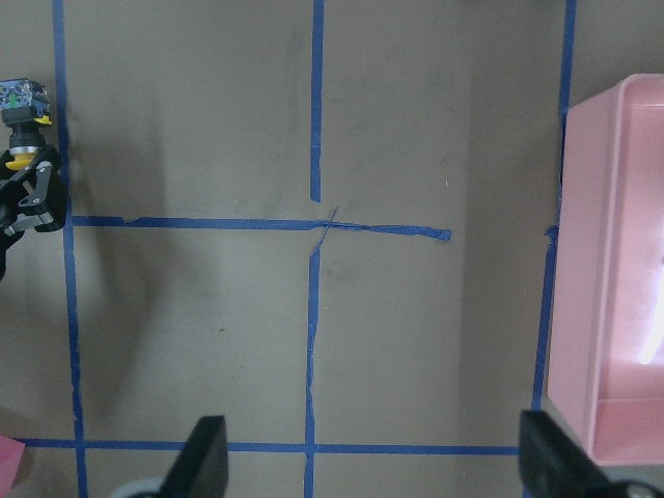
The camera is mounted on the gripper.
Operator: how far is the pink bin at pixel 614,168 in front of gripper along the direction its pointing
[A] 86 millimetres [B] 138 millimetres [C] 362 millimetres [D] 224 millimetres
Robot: D
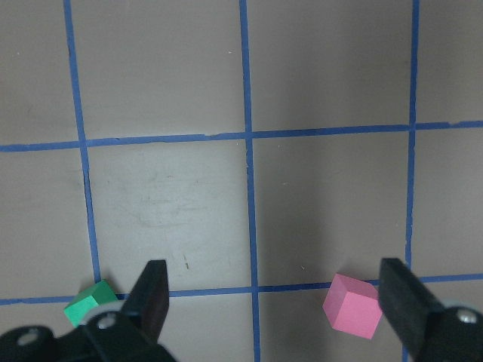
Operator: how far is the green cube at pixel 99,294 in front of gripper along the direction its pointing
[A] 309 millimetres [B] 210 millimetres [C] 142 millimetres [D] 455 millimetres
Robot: A
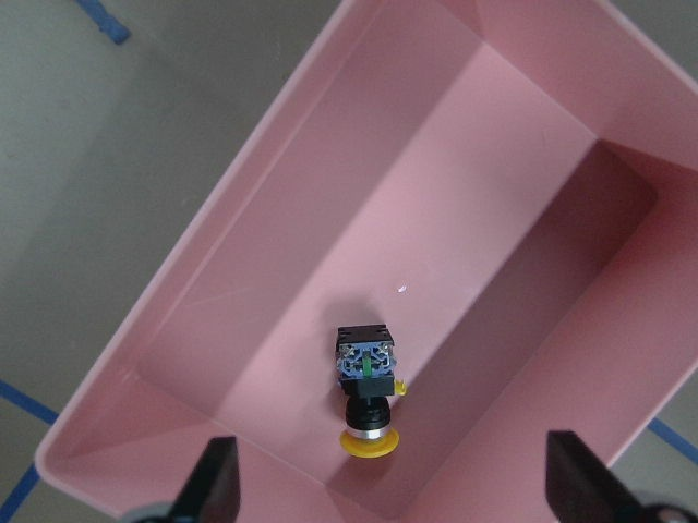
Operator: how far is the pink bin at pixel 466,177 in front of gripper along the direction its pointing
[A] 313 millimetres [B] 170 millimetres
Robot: B
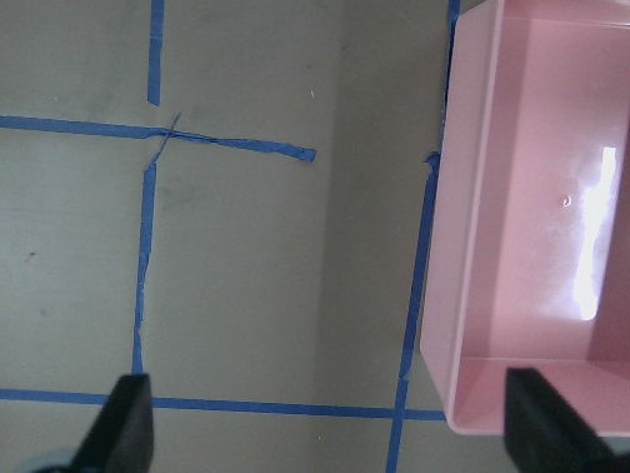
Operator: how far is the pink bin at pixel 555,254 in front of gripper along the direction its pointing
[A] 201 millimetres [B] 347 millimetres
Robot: B
